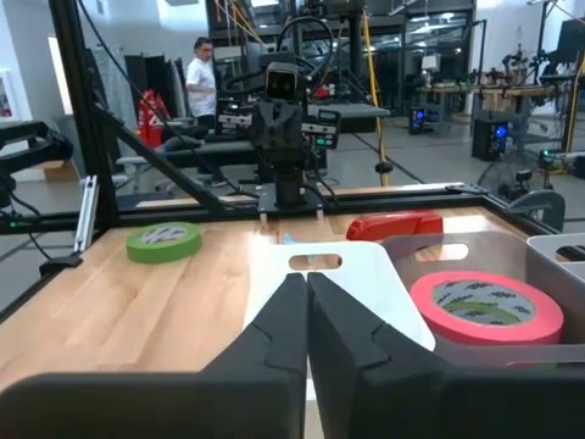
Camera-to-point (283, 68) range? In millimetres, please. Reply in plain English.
About 570 millimeters.
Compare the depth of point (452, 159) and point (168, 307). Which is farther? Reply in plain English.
Point (452, 159), it's more distant.
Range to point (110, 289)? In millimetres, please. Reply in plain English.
Around 520 millimeters.
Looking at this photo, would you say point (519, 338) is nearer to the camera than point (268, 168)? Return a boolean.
true
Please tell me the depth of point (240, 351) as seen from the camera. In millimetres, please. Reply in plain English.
63 millimeters, roughly.
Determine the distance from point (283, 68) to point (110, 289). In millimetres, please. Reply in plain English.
About 392 millimeters apart.
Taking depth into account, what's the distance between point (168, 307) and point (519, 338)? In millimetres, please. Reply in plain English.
Looks like 361 millimeters.
